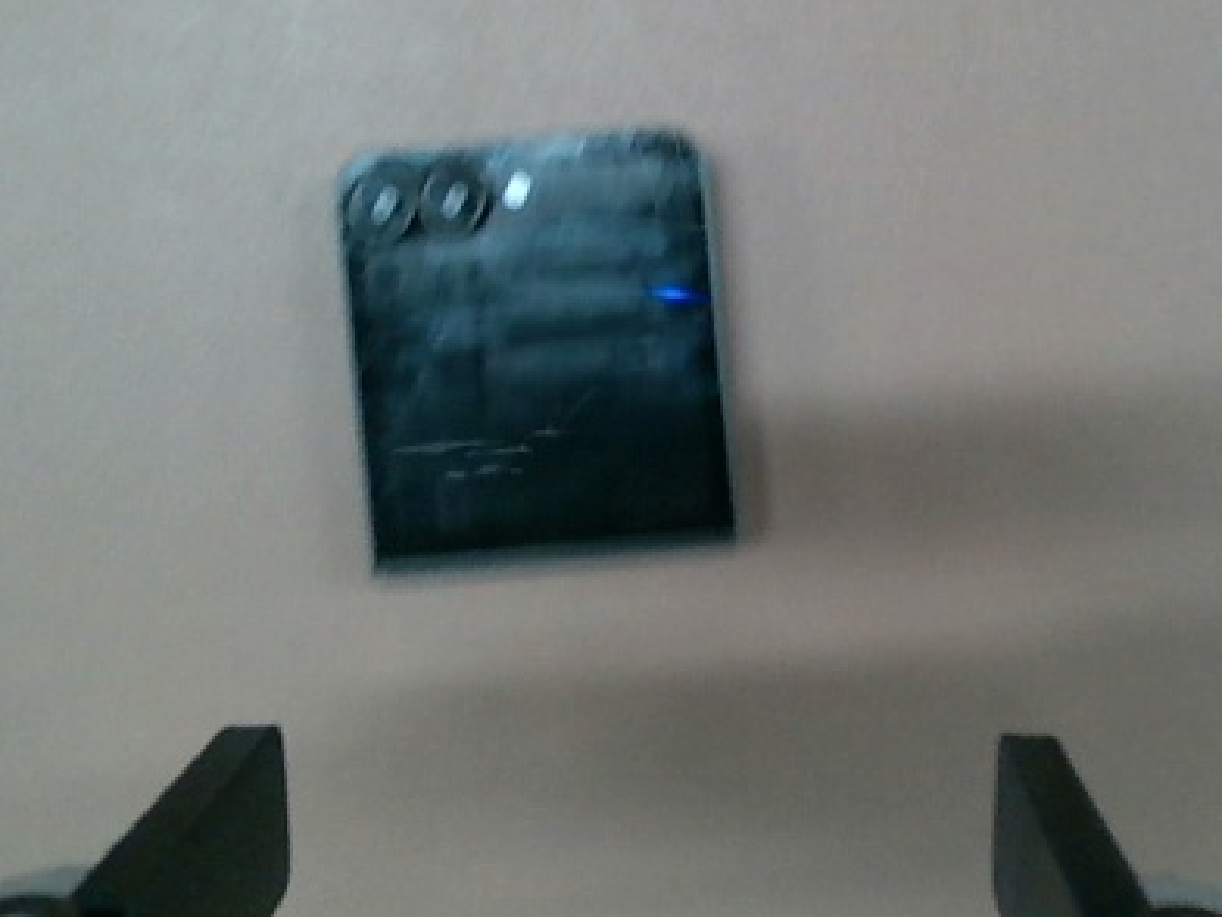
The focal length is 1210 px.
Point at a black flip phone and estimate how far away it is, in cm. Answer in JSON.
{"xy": [531, 276], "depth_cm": 23.9}
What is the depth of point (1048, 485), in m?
0.253
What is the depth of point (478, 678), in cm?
25.0
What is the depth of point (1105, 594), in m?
0.255
